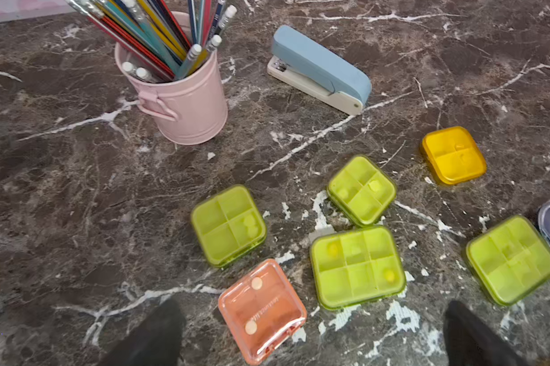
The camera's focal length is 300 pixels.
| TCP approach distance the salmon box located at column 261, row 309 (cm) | 13.2 |
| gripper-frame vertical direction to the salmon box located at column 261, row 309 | down |
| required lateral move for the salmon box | left |
